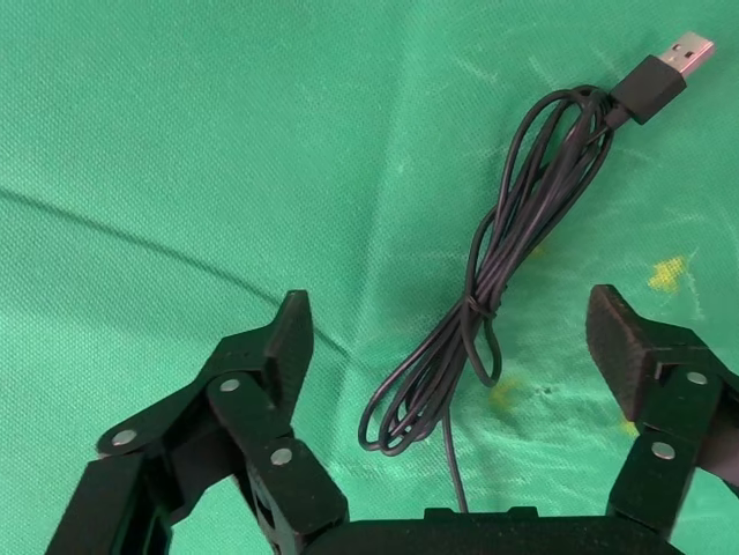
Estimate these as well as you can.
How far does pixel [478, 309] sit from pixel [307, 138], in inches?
3.0 inches
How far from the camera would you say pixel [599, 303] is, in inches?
5.5 inches
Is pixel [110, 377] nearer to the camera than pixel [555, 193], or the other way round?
Pixel [555, 193]
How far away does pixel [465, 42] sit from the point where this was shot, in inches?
6.3 inches
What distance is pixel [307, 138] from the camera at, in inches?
6.5 inches
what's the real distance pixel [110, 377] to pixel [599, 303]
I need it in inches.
6.3 inches
